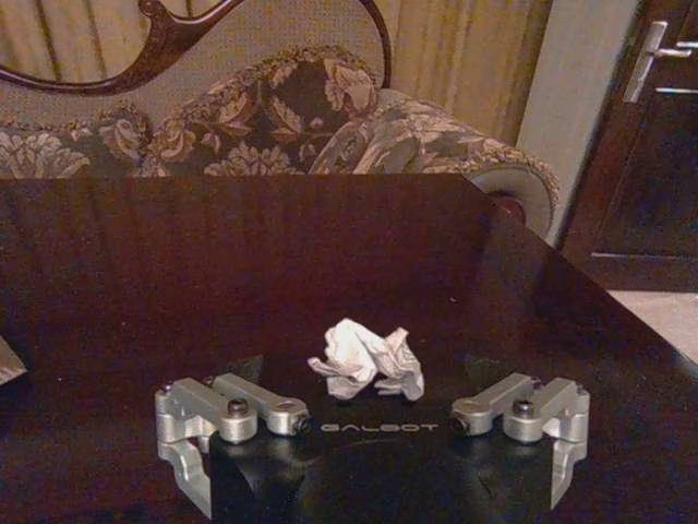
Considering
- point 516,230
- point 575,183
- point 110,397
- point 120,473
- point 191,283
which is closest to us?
point 120,473

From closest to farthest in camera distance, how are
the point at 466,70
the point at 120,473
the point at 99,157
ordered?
the point at 120,473 < the point at 99,157 < the point at 466,70

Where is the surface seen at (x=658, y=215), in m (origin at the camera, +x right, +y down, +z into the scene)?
(1.217, -0.191, 1.638)

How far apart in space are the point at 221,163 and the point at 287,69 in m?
0.340

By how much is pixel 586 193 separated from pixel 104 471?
5.861ft

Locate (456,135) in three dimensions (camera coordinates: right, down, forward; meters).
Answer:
(0.273, -0.314, 1.038)

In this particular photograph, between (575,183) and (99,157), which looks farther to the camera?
(575,183)

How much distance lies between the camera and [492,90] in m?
2.260

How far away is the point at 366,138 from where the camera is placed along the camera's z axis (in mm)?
1062

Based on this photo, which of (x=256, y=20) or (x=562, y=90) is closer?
(x=256, y=20)

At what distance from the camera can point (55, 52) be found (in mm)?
1764

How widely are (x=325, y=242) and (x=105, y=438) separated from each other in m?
0.220

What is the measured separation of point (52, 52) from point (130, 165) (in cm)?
92.4

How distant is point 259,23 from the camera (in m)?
1.381

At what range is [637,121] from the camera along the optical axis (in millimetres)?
1453

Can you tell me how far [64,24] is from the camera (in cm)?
171.7

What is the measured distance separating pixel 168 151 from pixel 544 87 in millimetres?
1527

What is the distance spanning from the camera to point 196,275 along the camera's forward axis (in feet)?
1.045

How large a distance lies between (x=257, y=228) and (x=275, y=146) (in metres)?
0.994

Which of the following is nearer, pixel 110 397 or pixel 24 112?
pixel 110 397

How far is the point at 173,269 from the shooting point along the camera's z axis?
324 millimetres

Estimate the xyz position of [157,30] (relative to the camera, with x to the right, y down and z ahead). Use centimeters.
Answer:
(-61.0, -76.8, 138.2)

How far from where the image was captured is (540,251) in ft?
1.237
